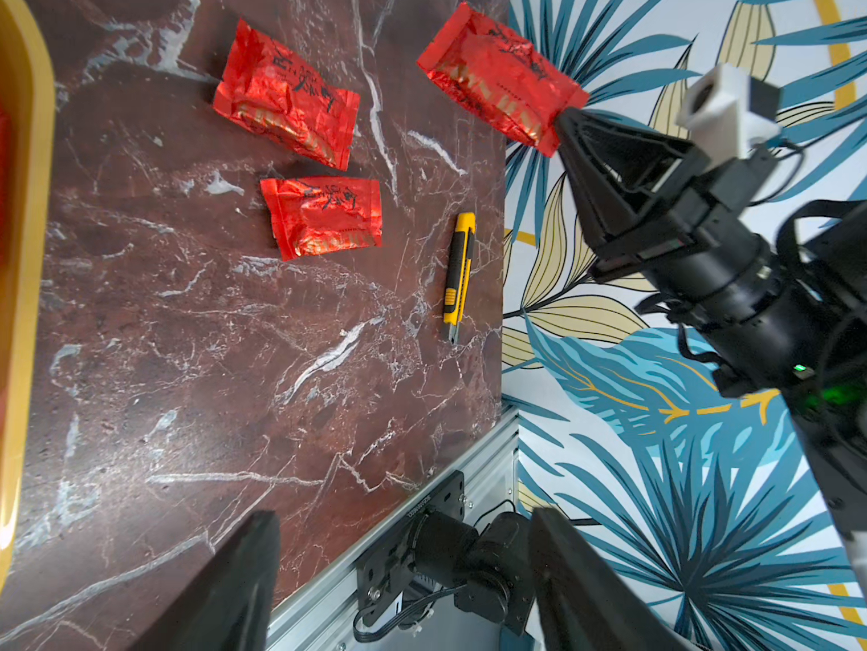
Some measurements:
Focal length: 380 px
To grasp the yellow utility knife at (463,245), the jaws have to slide right.
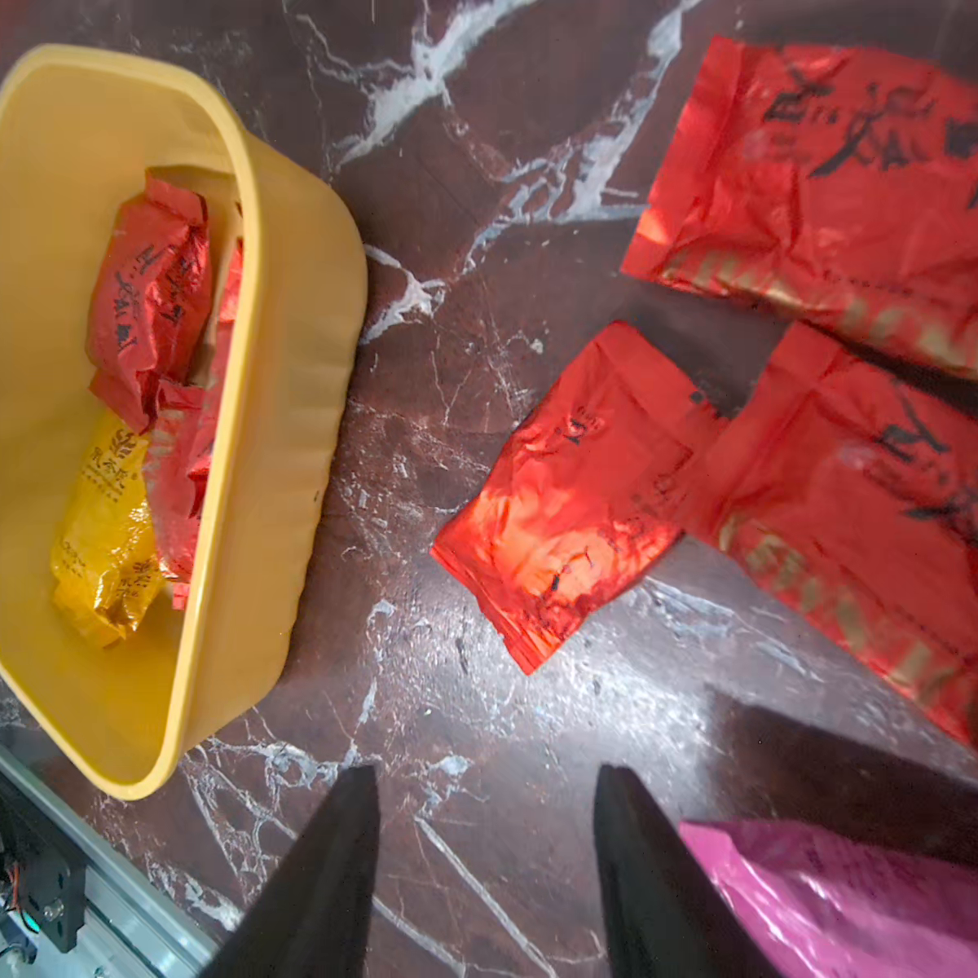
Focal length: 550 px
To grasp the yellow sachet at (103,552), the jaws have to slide left.
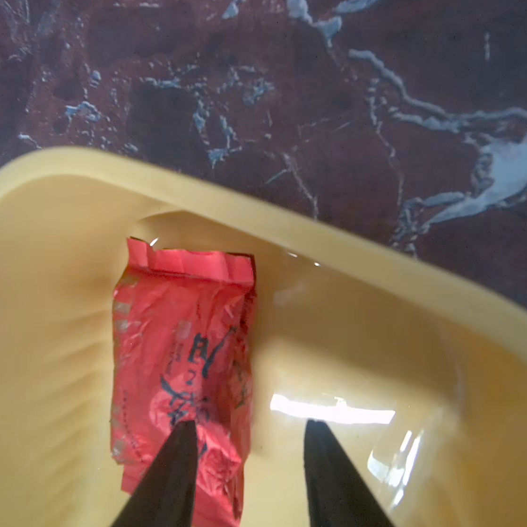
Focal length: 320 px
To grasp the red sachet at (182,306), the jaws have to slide left.
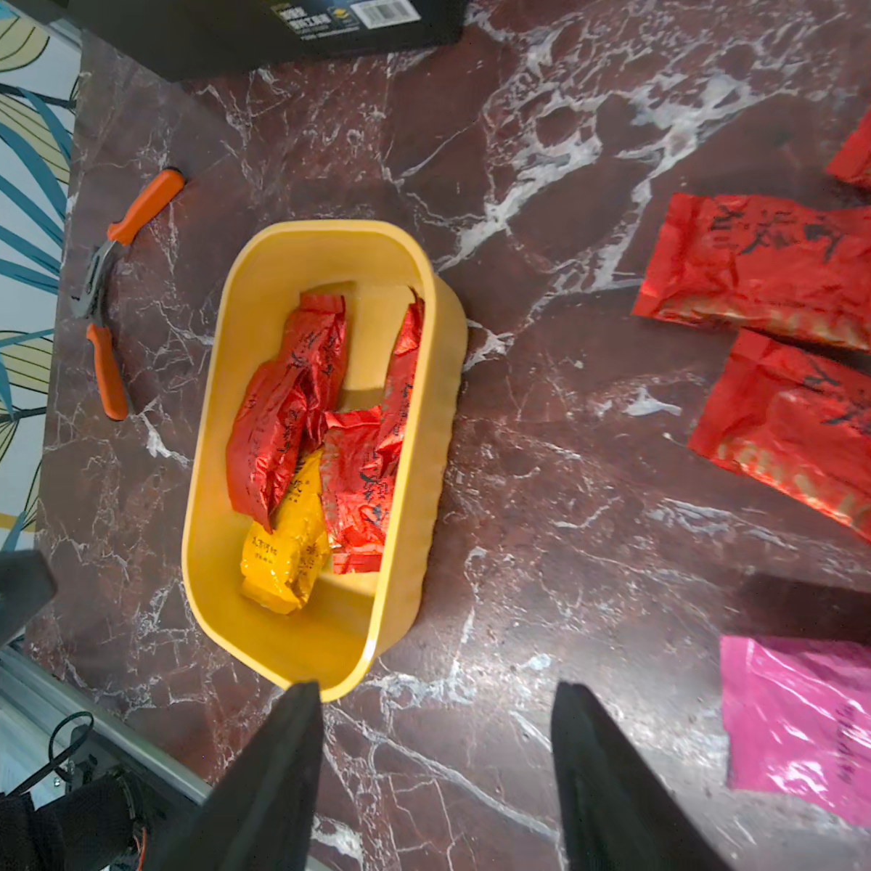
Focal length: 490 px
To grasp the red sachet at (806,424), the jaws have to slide right.
